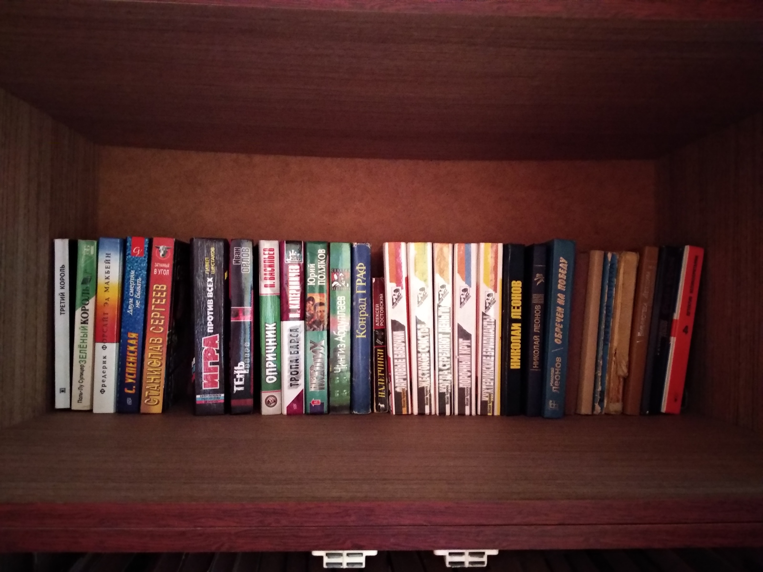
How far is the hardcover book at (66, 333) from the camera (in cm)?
76.7
